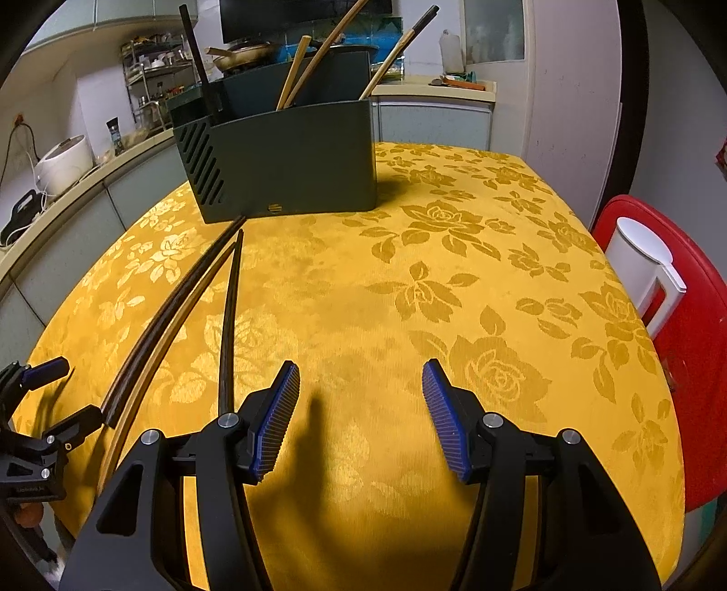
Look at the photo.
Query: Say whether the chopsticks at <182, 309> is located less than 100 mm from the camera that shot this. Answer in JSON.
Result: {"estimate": false}
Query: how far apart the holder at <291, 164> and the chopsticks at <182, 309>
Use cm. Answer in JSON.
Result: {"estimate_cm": 16.4}
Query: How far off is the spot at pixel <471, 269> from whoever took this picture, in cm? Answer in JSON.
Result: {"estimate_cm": 20.1}
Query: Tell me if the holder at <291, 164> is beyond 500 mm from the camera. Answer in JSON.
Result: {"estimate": false}
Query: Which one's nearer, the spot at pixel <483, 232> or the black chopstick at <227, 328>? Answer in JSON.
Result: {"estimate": "black chopstick at <227, 328>"}
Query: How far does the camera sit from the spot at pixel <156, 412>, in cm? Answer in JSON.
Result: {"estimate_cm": 12.9}
